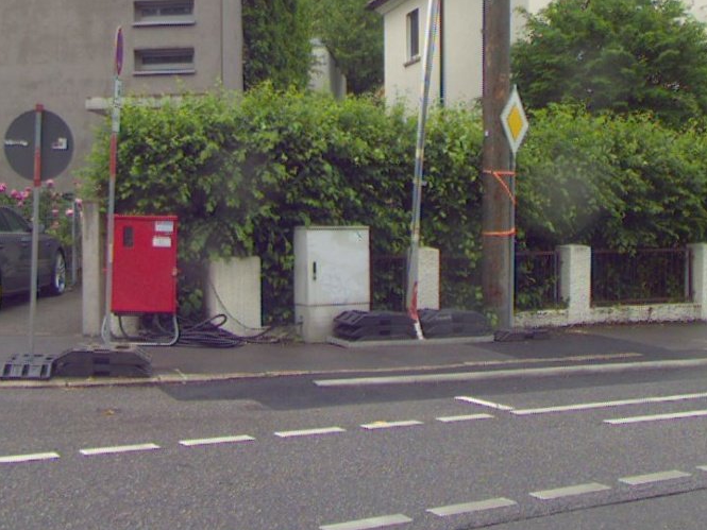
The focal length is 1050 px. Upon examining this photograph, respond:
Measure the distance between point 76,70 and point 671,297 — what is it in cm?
1052

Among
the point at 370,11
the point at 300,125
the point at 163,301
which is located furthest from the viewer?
the point at 370,11

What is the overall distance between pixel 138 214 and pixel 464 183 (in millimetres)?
4349

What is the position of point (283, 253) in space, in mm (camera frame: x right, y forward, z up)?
(-786, 11577, 121)

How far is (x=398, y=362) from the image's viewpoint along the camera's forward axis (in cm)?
977

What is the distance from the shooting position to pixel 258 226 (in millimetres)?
11696

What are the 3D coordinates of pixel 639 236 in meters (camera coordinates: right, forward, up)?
(3.82, 14.65, 0.39)

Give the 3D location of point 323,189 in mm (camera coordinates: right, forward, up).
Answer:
(-359, 11943, 828)

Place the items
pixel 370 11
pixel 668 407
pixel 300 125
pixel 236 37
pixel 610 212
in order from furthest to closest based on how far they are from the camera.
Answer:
pixel 370 11, pixel 236 37, pixel 610 212, pixel 300 125, pixel 668 407

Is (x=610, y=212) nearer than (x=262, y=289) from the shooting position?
No

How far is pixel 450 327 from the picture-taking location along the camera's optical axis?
38.9 ft

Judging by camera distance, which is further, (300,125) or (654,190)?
(654,190)

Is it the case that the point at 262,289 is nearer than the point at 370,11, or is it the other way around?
the point at 262,289

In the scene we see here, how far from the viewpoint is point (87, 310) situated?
11019mm

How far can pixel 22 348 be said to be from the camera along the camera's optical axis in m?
8.79

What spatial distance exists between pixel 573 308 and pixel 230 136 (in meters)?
5.21

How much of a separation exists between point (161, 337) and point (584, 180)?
601 cm

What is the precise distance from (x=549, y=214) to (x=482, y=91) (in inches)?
82.5

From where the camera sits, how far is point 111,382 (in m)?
8.40

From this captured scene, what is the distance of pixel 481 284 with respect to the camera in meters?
12.8

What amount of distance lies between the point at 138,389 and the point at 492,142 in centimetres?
599

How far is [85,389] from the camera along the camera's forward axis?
8.26 m

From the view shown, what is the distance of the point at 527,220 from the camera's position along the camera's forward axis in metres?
13.9
